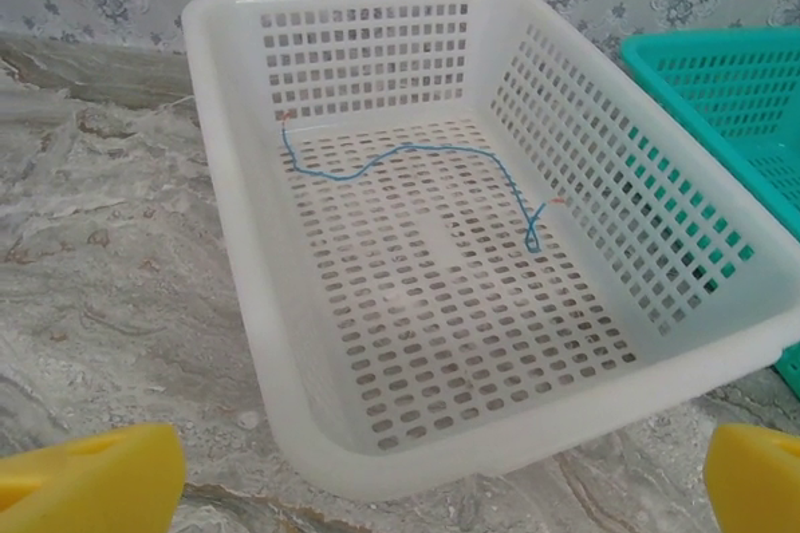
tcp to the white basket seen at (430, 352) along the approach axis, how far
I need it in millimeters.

185mm

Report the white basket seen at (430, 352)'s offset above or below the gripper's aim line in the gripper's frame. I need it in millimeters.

down 112mm

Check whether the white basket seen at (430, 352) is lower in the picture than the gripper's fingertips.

no

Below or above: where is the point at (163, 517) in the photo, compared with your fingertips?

below

